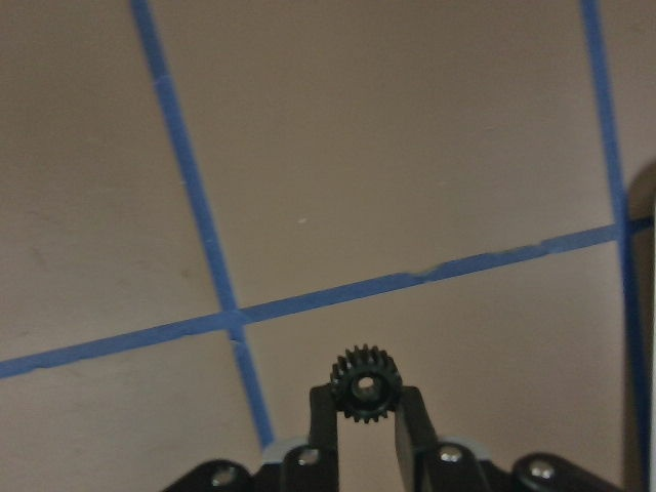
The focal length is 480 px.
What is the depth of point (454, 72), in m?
0.268
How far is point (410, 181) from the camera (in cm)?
27.7
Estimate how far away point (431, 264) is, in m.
0.286
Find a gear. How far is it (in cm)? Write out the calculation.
Pixel: (374, 384)
Opposite edges: (359, 349), (373, 419)
Apparent size = √((373 - 359)² + (419 - 349)²) = 71 px
Physical size ≈ 2.3 cm
Distance = focal length × physical size / apparent size = 480 × 2.3 / 71 = 15.5 cm
